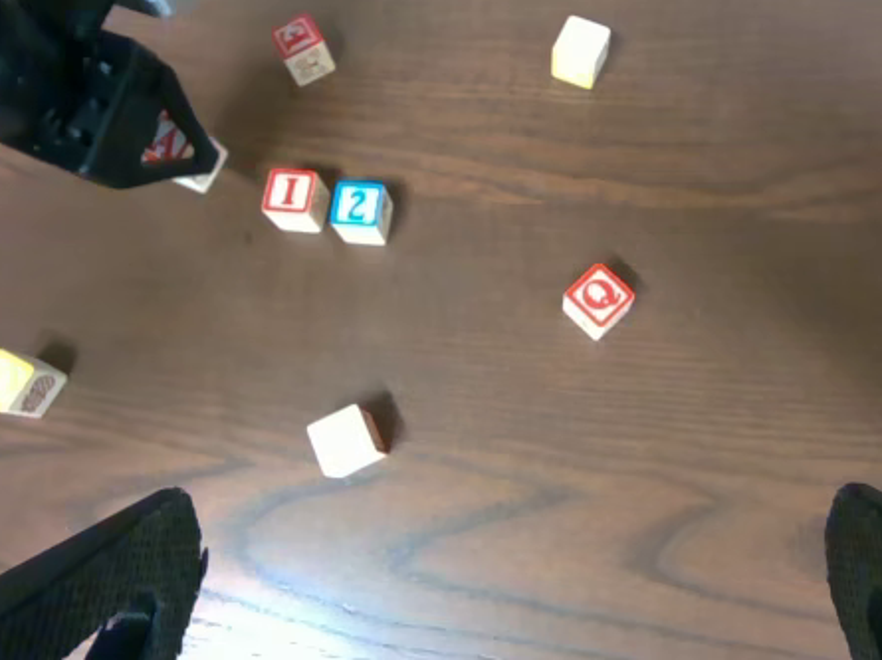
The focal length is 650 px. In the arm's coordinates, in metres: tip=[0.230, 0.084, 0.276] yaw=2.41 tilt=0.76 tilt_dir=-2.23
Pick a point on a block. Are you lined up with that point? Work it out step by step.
Block: pixel (599, 296)
Where the gripper would land if it went straight down: (538, 523)
Error right in the picture ~ 0.037 m
Error up in the picture ~ 0.125 m
Picture right, in the arm's axes = (cos(yaw), sin(yaw)) = (cos(2.41), sin(2.41)) = (-0.744, 0.668)
Picture up, in the arm's axes = (-sin(yaw), cos(yaw)) = (-0.668, -0.744)
Move = error right * picture right + error up * picture up = 0.037 * (-0.744, 0.668) + 0.125 * (-0.668, -0.744) = (-0.111, -0.068) m
Goal = tip + move = (0.230, 0.084) + (-0.111, -0.068) = (0.119, 0.016) m
Distance to move = sqrt((-0.111)**2 + (-0.068)**2) = 0.130 m
Lined up (within 0.02 m)? 0.130 >= 0.02, so no
